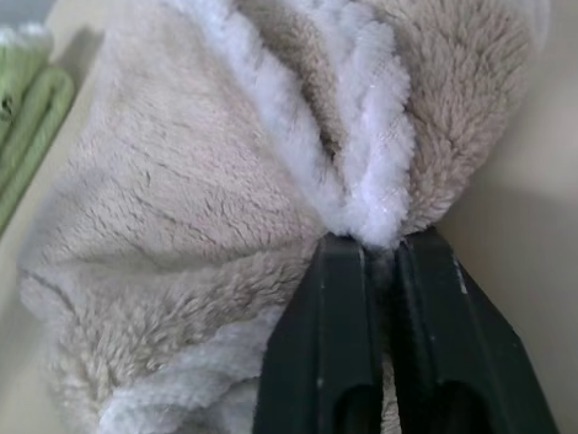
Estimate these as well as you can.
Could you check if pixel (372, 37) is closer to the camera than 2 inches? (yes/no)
no

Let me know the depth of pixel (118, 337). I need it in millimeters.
Somewhere near 84 millimeters.

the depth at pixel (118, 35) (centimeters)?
13.9 centimeters, roughly.

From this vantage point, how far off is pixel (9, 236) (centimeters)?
Around 34.8 centimeters.

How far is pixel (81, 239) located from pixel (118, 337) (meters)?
It's about 0.051 meters.

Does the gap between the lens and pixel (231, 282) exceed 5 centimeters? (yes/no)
yes

